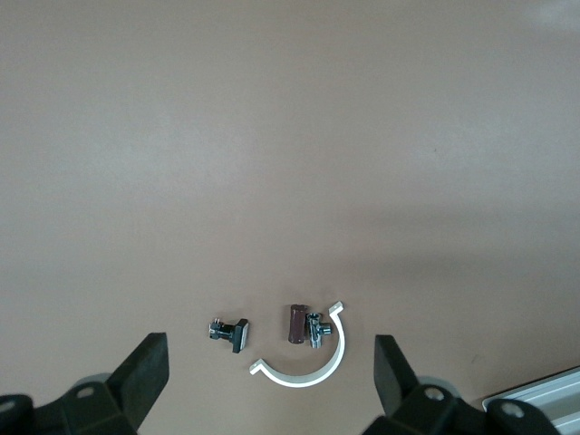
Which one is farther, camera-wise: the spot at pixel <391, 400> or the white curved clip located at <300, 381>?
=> The white curved clip located at <300, 381>.
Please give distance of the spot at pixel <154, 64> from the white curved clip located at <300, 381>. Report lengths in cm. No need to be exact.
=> 59 centimeters.
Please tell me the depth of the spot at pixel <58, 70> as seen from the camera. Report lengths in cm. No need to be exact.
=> 56 centimeters.
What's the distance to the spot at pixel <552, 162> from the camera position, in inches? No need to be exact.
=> 23 inches.
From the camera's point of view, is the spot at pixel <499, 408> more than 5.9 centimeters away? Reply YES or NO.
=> YES.
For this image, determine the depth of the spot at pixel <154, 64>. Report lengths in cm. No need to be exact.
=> 56 centimeters.
